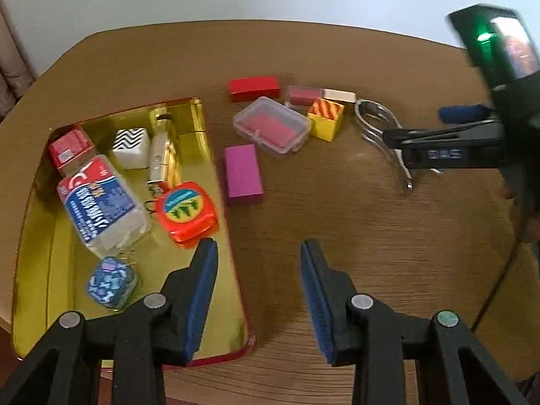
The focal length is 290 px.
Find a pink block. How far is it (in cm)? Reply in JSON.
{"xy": [243, 172], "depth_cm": 26.9}
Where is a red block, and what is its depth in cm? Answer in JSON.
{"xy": [243, 89], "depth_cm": 34.7}
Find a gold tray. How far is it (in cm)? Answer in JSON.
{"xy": [53, 269], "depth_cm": 20.7}
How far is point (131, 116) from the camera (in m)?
0.28
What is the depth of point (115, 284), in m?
0.18
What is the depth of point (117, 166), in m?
0.28
